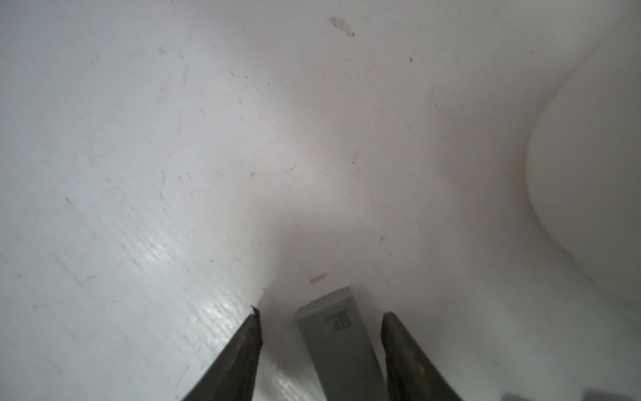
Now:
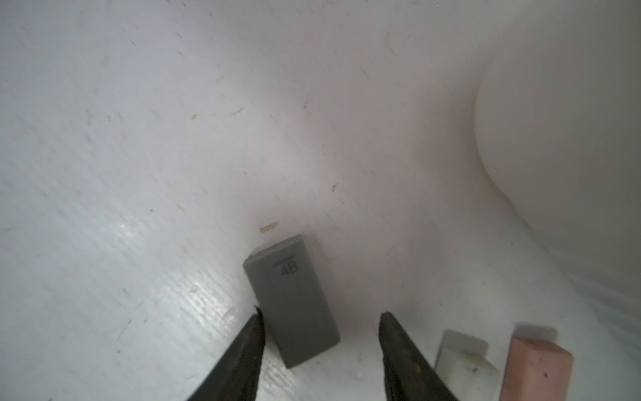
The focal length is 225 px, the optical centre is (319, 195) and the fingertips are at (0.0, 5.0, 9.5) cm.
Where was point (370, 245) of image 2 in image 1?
[418, 298]
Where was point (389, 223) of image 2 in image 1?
[438, 276]
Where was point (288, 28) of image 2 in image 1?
[339, 91]
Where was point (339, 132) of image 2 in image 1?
[386, 186]
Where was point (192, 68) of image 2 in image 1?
[252, 130]
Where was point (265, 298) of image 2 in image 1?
[318, 354]
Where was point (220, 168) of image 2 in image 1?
[274, 221]
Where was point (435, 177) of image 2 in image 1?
[485, 230]
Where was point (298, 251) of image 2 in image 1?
[349, 306]
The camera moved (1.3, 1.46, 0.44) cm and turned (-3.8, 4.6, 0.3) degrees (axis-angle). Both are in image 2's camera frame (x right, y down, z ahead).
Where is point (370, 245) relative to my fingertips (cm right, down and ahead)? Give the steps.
Same point in image 1: (418, 298)
Lens distortion: small, but non-square pixels can throw off triangulation
Depth by eye ≈ 10.1 cm
Right of the camera = (x - centre x) * depth / focal length = (370 - 319) * 10.1 / 225 = 2.3 cm
Down from the camera = (y - centre y) * depth / focal length = (245 - 195) * 10.1 / 225 = 2.2 cm
Offset = (right, down, depth) - fingertips = (2.3, 2.2, 10.1) - (0.0, 5.0, 9.5) = (2.3, -2.8, 0.6) cm
If I closed now, would that point be between the fingertips? no
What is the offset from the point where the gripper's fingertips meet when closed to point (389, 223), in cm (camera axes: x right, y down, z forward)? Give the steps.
Same point in image 1: (438, 276)
Lens distortion: small, but non-square pixels can throw off triangulation
Depth by eye ≈ 10.2 cm
Right of the camera = (x - centre x) * depth / focal length = (389 - 319) * 10.2 / 225 = 3.2 cm
Down from the camera = (y - centre y) * depth / focal length = (223 - 195) * 10.2 / 225 = 1.3 cm
Offset = (right, down, depth) - fingertips = (3.2, 1.3, 10.2) - (0.0, 5.0, 9.5) = (3.2, -3.7, 0.7) cm
If I closed now, would that point be between the fingertips? no
